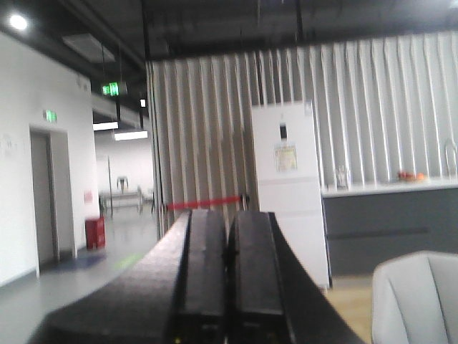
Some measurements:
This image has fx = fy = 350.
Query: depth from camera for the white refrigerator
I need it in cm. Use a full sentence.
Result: In this image, the depth of the white refrigerator is roughly 319.9 cm.
